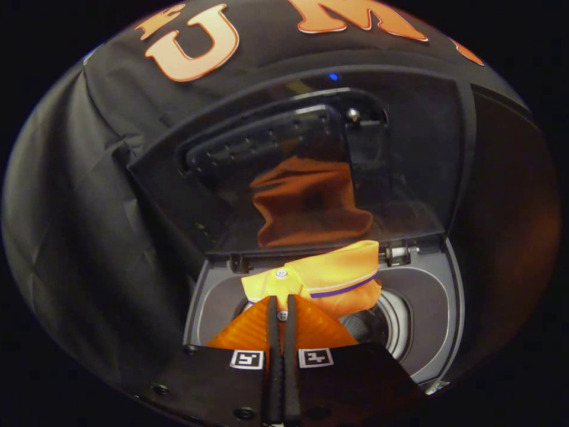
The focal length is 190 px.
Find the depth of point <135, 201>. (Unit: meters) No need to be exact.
Approx. 0.55 meters

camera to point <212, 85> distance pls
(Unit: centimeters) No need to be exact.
Approx. 40 centimeters

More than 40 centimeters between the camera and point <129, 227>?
Yes

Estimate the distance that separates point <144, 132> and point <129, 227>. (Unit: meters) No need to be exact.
Approx. 0.40 meters

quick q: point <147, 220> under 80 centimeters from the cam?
Yes

